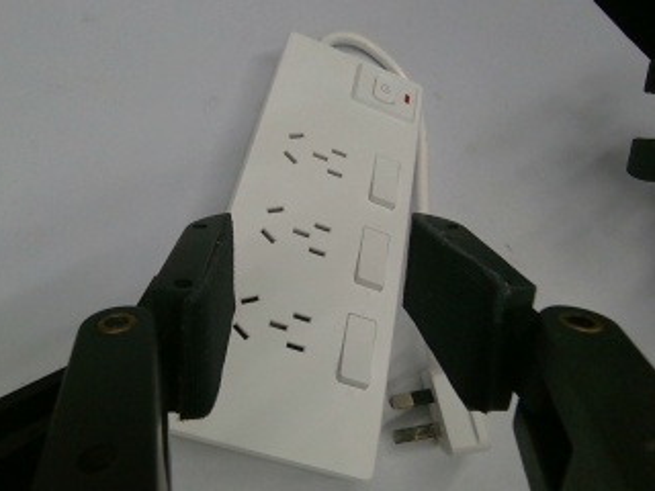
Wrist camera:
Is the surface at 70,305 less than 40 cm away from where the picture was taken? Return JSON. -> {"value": true}
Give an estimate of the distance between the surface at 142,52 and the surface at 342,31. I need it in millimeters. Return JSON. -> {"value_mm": 127}
